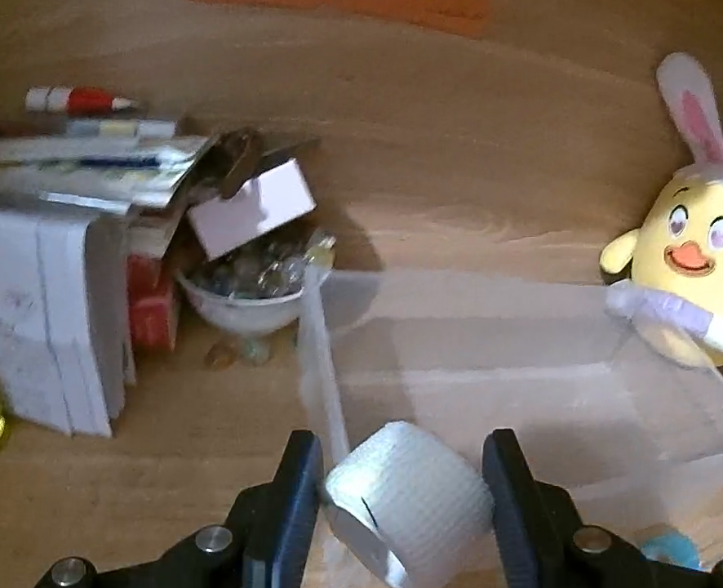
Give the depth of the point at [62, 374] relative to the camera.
Around 8.9 inches.

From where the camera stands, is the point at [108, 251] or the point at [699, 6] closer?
The point at [108, 251].

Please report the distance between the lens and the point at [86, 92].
Around 11.2 inches.

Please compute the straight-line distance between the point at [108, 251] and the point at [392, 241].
Around 9.5 inches.

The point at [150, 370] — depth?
Around 12.0 inches.

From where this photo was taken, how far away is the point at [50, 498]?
Around 8.4 inches.

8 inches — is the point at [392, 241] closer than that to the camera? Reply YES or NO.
NO.

